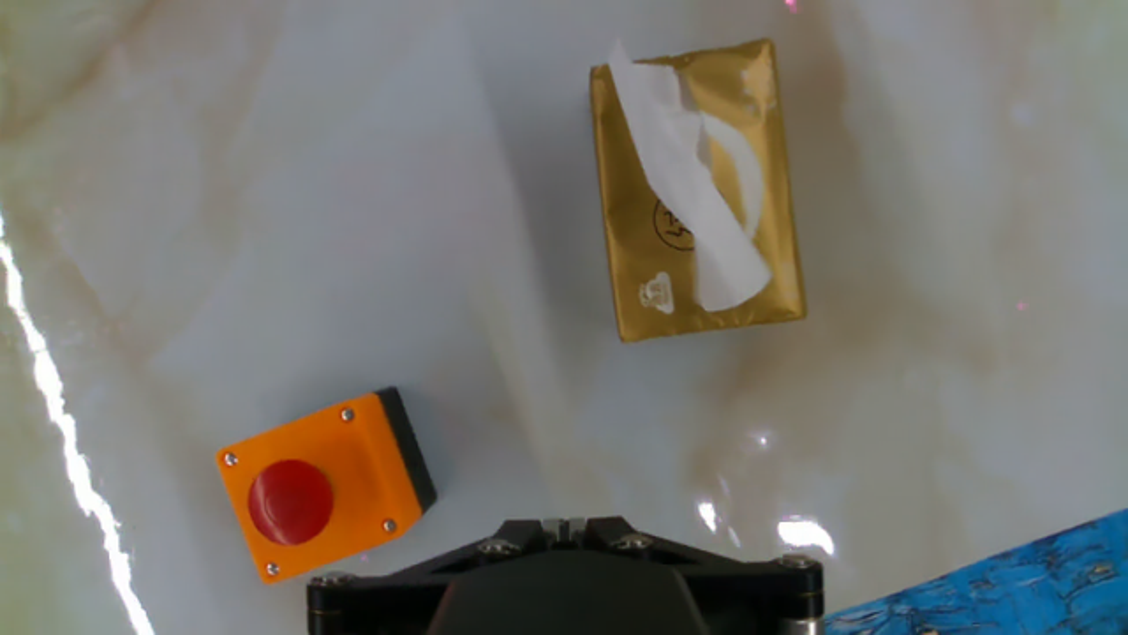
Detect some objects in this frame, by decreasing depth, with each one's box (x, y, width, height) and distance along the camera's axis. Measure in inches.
1. gold tissue pack: [590, 39, 217, 303], 14.9 in
2. orange emergency stop button: [215, 388, 222, 196], 14.9 in

